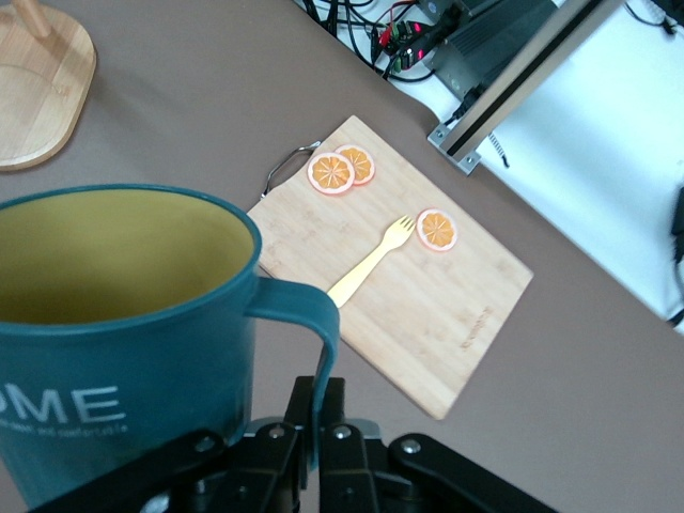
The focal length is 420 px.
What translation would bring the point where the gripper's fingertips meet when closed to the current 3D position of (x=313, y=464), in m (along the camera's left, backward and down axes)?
(0.000, 0.030, 0.004)

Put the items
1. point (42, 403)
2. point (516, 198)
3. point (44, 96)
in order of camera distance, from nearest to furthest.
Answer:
point (42, 403) → point (44, 96) → point (516, 198)

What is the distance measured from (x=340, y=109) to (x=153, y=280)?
1.572 feet

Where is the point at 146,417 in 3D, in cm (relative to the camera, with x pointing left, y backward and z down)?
(4.9, -10.1, 3.8)

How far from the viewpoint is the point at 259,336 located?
466mm

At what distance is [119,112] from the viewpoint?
0.496 meters

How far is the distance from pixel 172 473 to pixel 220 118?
0.501m

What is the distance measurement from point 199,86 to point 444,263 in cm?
38.9

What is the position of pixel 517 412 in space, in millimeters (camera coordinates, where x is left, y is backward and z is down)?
(-218, -519, 190)

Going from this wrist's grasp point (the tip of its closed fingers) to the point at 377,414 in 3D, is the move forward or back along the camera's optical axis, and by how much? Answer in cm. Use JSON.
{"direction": "forward", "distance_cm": 31.2}

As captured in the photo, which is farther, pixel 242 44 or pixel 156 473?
pixel 242 44

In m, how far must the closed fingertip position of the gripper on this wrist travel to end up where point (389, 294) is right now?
0.344

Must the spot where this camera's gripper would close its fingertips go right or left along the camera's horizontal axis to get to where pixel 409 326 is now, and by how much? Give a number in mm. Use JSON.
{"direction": "right", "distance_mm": 88}

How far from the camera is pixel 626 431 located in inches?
21.63

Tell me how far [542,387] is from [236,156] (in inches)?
19.39

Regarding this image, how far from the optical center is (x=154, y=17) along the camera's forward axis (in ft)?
1.778

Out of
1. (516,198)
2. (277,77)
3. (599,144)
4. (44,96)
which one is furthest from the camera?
(599,144)

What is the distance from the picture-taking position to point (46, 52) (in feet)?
1.580

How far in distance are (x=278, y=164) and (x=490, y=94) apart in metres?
0.267

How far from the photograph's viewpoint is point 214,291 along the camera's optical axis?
0.335 ft

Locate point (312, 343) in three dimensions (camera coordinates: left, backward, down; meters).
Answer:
(0.038, -0.478, 0.095)

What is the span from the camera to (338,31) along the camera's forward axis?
24.33 inches

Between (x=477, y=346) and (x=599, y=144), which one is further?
(x=599, y=144)

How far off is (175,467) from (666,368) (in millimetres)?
714

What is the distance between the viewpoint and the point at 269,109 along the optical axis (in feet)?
1.797

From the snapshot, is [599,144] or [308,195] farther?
[599,144]

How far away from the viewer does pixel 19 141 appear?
0.448 metres
